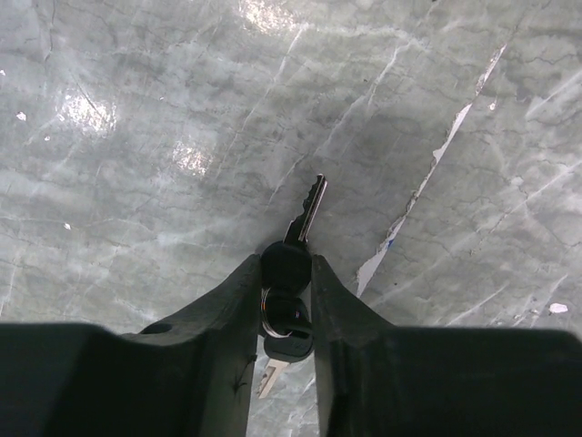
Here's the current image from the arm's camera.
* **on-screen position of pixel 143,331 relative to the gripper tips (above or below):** below
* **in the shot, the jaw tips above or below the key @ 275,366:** above
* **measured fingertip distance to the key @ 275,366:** 2 inches
